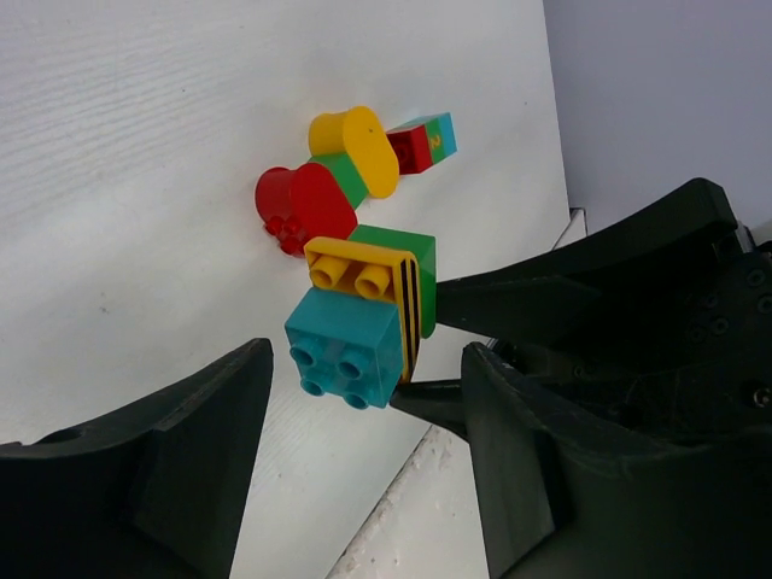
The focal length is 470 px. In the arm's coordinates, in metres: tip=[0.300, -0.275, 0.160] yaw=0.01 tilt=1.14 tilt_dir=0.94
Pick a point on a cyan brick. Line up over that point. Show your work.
Cyan brick: pixel (344, 350)
Spot straight below the gripper: (363, 350)
Error right in the picture ≈ -0.011 m
Error up in the picture ≈ 0.001 m
Picture right, in the arm's axes = (cos(yaw), sin(yaw)) = (cos(0.01), sin(0.01)) = (1.000, 0.010)
Picture up, in the arm's axes = (-sin(yaw), cos(yaw)) = (-0.010, 1.000)
Move = error right · picture right + error up · picture up = -0.011 · (1.000, 0.010) + 0.001 · (-0.010, 1.000) = (-0.011, 0.001) m
New position = tip + move = (0.300, -0.275) + (-0.011, 0.001) = (0.289, -0.274) m
Length of the move = √((-0.011)² + 0.001²) = 0.011 m
Lined up already (within 0.02 m)? 0.011 < 0.02, so yes
